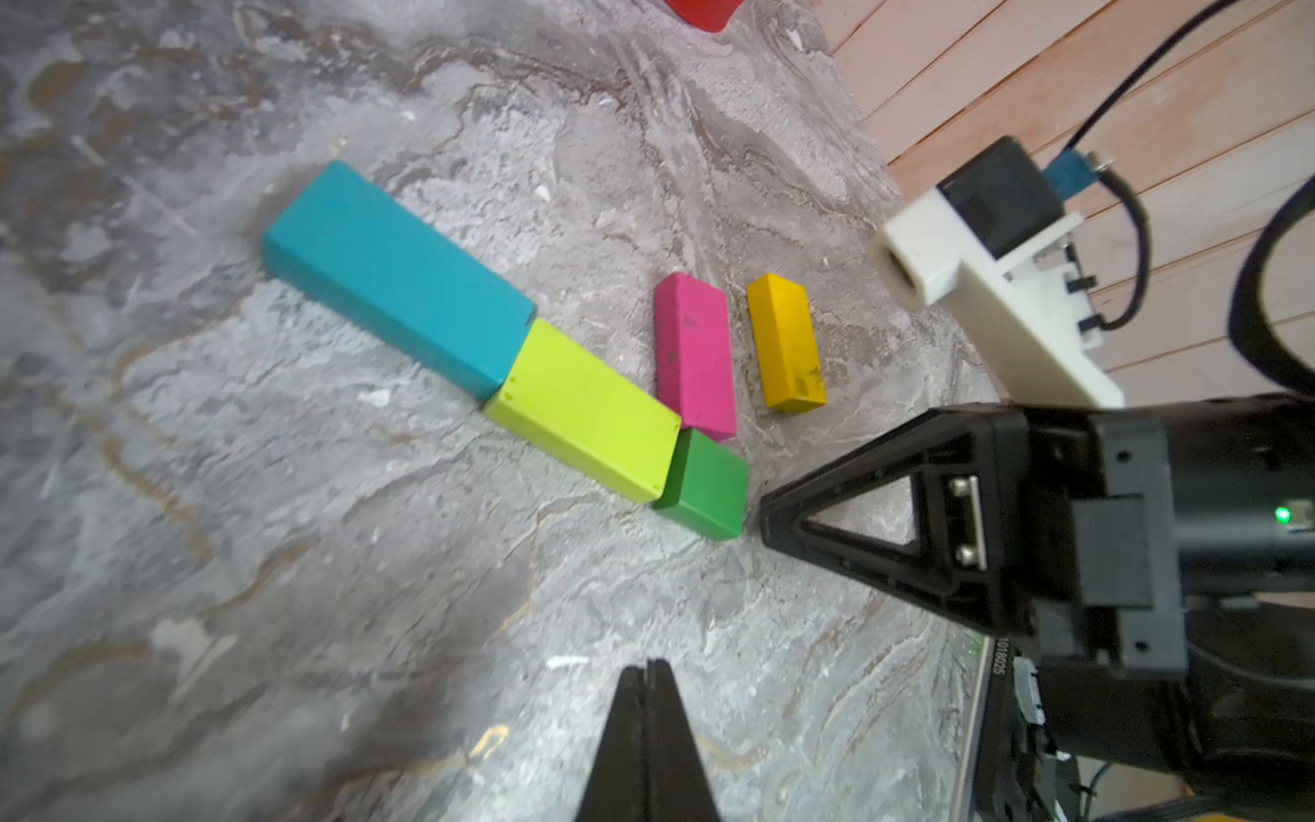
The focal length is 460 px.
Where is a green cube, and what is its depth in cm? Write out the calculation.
Position in the image: (705, 484)
Opposite edges: (692, 530), (724, 447)
Apparent size = sqrt((724 - 692)^2 + (530 - 447)^2) = 89 px
Real size: about 3.0 cm
Distance = focal length * real size / apparent size = 460 * 3.0 / 89 = 15.5 cm
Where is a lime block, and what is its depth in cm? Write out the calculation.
Position in the image: (584, 409)
Opposite edges: (512, 367), (670, 461)
Apparent size = sqrt((670 - 512)^2 + (461 - 367)^2) = 184 px
Real size: about 5.8 cm
Distance = focal length * real size / apparent size = 460 * 5.8 / 184 = 14.5 cm
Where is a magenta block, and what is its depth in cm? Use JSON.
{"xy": [693, 355], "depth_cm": 17.5}
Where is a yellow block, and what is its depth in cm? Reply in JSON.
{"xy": [787, 341], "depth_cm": 21.4}
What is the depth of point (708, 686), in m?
0.159
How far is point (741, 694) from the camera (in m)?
0.167
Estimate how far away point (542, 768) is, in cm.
12.1
